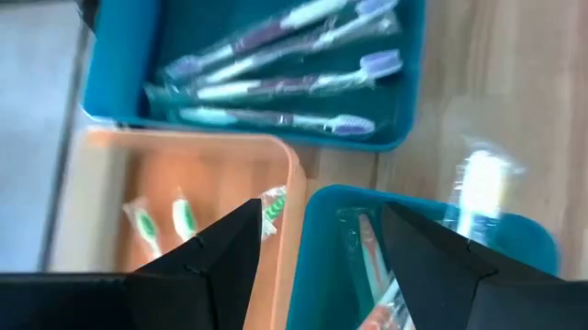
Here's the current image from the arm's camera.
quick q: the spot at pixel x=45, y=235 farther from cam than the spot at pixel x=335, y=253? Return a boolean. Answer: true
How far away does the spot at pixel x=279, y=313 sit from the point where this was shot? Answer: Around 0.17 metres.
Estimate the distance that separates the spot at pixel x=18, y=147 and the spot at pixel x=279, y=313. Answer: Approximately 2.08 metres.
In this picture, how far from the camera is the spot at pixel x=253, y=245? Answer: Depth: 0.09 metres.
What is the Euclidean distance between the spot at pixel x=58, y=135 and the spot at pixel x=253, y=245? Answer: Roughly 1.89 metres in a straight line.
